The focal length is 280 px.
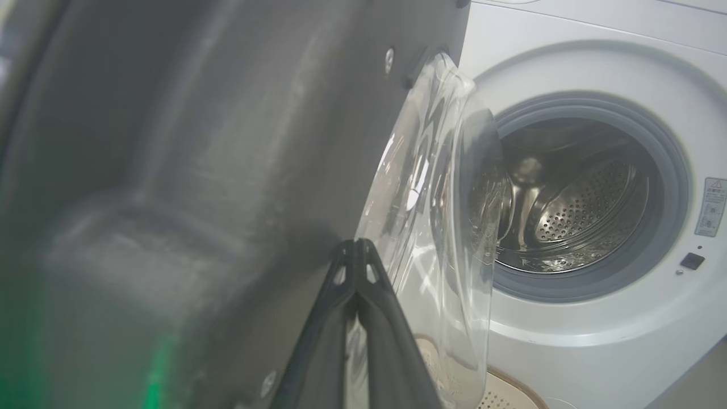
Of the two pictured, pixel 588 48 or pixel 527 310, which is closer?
pixel 588 48

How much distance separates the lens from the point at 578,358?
43.5 centimetres

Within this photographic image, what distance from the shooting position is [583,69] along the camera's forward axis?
0.33 m

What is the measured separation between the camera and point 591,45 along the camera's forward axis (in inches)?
12.50

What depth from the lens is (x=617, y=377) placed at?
0.41 metres

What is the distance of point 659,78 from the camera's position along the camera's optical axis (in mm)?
298

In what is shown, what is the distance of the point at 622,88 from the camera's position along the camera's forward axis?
31.9 cm

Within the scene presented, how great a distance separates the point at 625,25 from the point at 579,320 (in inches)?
16.32

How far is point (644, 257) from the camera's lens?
1.274ft

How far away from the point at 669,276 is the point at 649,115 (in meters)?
0.23

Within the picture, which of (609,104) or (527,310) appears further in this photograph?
(527,310)

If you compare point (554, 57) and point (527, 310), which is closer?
point (554, 57)

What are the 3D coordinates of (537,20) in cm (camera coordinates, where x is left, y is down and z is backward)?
(-21.7, -21.8, -33.0)

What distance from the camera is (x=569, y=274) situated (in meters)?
0.44

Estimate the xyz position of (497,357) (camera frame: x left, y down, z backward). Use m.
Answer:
(-0.251, 0.293, -0.505)

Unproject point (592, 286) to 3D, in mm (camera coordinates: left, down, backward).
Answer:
(-359, 138, -420)

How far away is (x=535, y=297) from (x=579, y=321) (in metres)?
0.07

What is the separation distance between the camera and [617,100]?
324 mm

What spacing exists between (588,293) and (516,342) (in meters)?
0.14

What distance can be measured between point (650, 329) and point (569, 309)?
105 mm

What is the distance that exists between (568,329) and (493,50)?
0.45m
